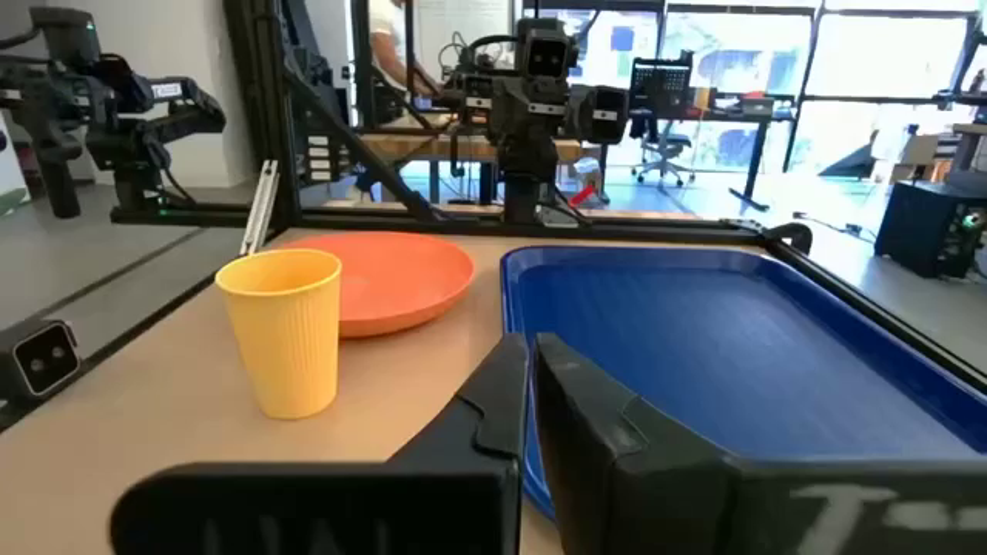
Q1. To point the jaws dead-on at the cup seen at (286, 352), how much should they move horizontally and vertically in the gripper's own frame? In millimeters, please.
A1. 154 mm left, 114 mm down

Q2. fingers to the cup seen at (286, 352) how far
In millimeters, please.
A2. around 283 mm

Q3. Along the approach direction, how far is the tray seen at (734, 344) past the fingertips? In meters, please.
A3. around 0.341 m

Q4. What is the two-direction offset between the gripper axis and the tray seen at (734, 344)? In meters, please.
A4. 0.227 m right, 0.178 m down

